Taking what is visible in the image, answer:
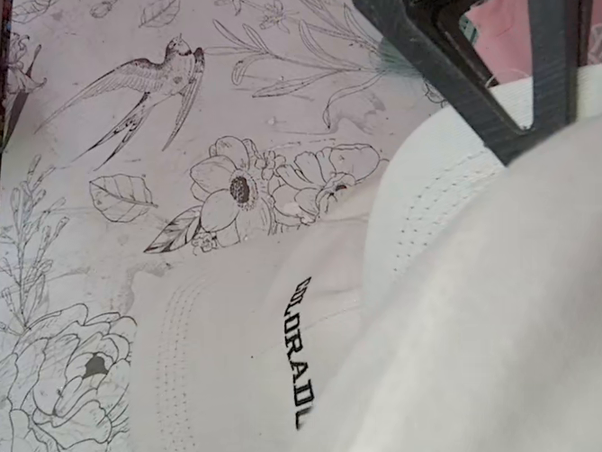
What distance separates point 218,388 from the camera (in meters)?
0.392

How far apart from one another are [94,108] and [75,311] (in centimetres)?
17.3

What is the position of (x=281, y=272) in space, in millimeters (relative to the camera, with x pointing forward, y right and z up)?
(428, -15, -28)

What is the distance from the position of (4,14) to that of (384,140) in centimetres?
39.8

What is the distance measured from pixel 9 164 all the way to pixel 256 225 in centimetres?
21.1

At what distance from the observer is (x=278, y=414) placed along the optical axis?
38.4cm

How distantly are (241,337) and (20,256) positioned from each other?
0.177 meters

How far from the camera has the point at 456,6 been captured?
0.630 ft

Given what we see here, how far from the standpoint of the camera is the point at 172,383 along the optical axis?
1.295ft

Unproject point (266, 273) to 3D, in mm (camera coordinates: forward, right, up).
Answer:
(429, -25, -29)

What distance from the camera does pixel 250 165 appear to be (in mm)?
474

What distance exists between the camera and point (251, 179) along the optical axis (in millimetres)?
467

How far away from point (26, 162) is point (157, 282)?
6.19 inches

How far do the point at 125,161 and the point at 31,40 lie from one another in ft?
0.568

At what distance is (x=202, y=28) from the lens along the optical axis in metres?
0.548

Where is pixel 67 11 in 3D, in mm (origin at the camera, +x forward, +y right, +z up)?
(565, -229, 196)

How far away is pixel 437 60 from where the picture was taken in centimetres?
18.2

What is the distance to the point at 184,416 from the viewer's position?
1.262 ft
